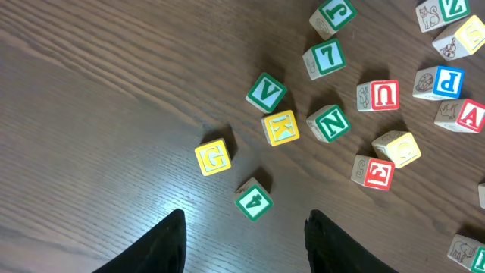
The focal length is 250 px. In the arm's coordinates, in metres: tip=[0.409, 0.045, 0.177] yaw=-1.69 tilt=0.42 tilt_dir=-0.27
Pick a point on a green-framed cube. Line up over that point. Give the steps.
Green-framed cube: at (267, 93)
Going straight down, the gripper lands at: (232, 163)
Offset right in the picture ≈ 0.034 m
Offset up in the picture ≈ 0.071 m
Picture right, in the arm's axes = (cos(yaw), sin(yaw)) = (cos(-1.69), sin(-1.69)) = (-0.119, -0.993)
Picture up, in the arm's axes = (-sin(yaw), cos(yaw)) = (0.993, -0.119)
Move = offset right * picture right + offset up * picture up = 0.034 * (-0.119, -0.993) + 0.071 * (0.993, -0.119) = (0.066, -0.042) m
Goal = tip + move = (0.409, 0.045) + (0.066, -0.042) = (0.475, 0.003) m
Length of the move = sqrt(0.066^2 + (-0.042)^2) = 0.078 m
Already lined up (within 0.02 m)? 0.078 >= 0.02, so no
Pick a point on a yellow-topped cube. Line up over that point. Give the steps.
Yellow-topped cube: at (211, 152)
Going straight down, the gripper lands at: (232, 163)
Offset right in the picture ≈ -0.022 m
Offset up in the picture ≈ 0.012 m
Picture right, in the arm's axes = (cos(yaw), sin(yaw)) = (cos(-1.69), sin(-1.69)) = (-0.119, -0.993)
Picture up, in the arm's axes = (-sin(yaw), cos(yaw)) = (0.993, -0.119)
Move = offset right * picture right + offset up * picture up = -0.022 * (-0.119, -0.993) + 0.012 * (0.993, -0.119) = (0.015, 0.020) m
Goal = tip + move = (0.409, 0.045) + (0.015, 0.020) = (0.424, 0.065) m
Length of the move = sqrt(0.015^2 + 0.020^2) = 0.025 m
Already lined up (within 0.02 m)? 0.025 >= 0.02, so no
